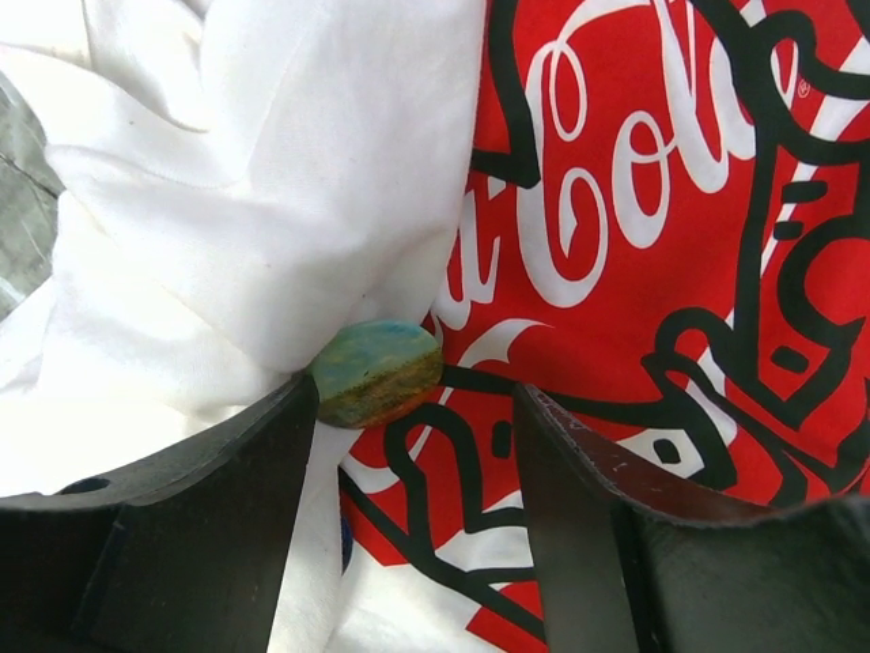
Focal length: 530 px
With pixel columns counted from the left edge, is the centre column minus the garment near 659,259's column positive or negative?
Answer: Negative.
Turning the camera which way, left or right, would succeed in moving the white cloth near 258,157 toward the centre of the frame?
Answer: Left.
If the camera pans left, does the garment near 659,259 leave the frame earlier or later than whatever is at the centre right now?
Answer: Earlier.
